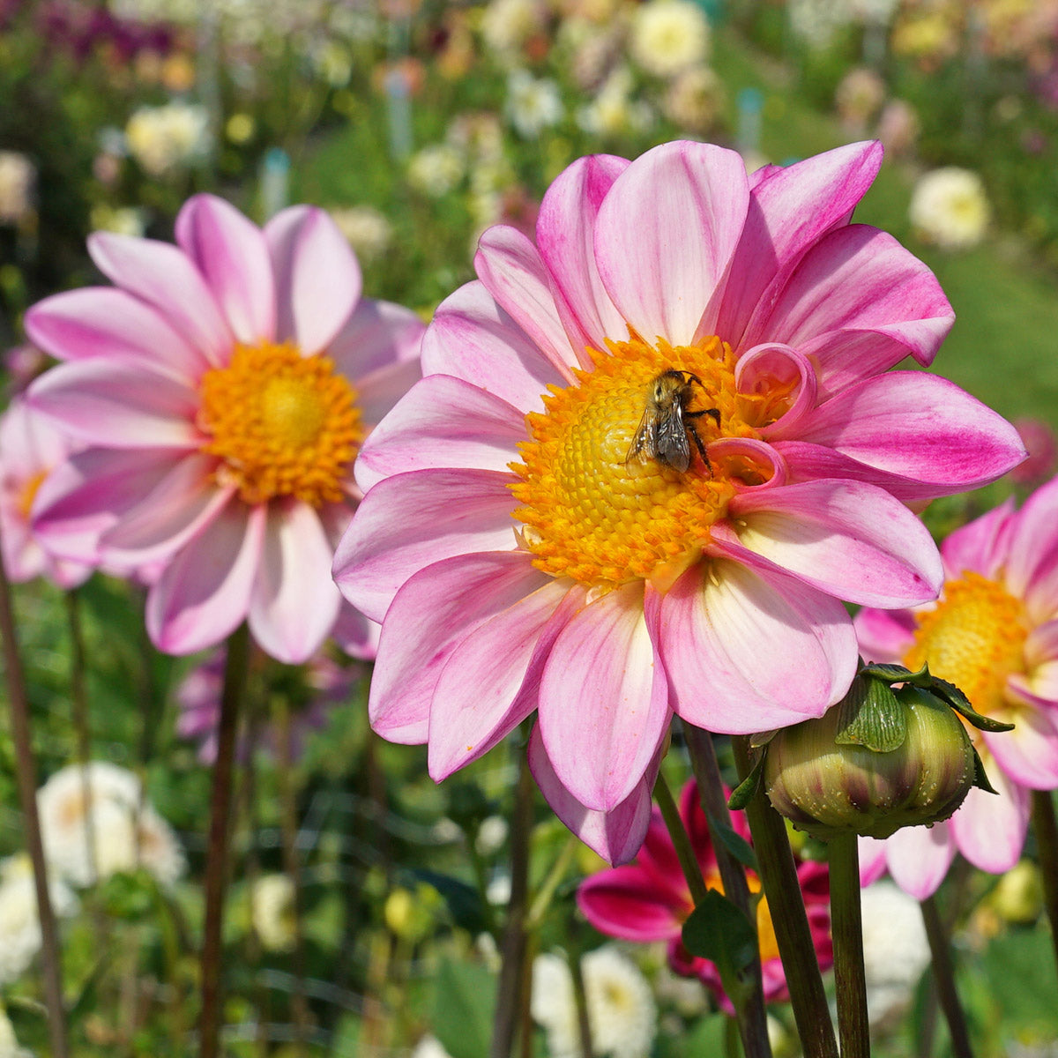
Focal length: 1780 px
### Grasp planning: width of the dahlia petal located at (603, 699)? (Unit: millimeters) Format: JSON
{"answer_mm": 16}

### What is the longest measurement of the pink dahlia flower located at (630, 517)? (Unit: millimeters) Format: JSON
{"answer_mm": 103}

### Is the green flower bud located at (873, 762) small enough across to fit a 10 mm opening? Format: JSON
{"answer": false}

### How wide must the gripper open to fit around the pink petal with white tip located at (311, 276)? (Unit: millimeters) Format: JSON
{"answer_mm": 17}

### Which of these is closer to the viewer: the yellow disc floret located at (617, 486) or the pink petal with white tip located at (311, 276)? Format: JSON
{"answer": "yellow disc floret"}

